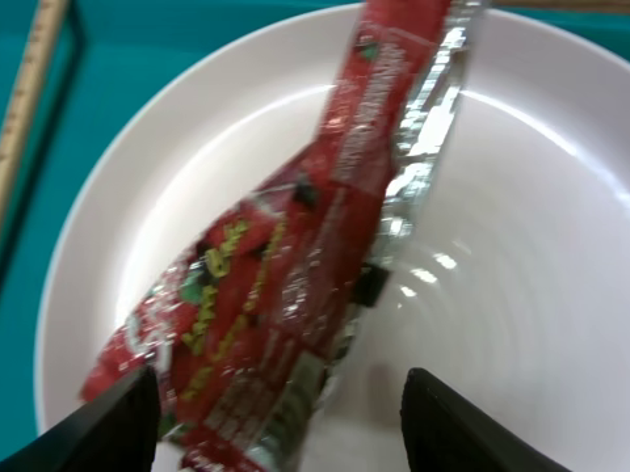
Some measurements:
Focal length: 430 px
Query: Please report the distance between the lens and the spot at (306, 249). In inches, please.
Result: 4.2 inches.
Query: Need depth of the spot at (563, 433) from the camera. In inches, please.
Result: 4.6 inches.
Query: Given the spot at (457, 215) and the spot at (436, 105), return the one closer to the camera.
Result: The spot at (436, 105).
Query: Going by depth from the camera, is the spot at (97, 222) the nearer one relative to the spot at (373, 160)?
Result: No.
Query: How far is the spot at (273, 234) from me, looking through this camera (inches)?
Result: 4.3 inches.
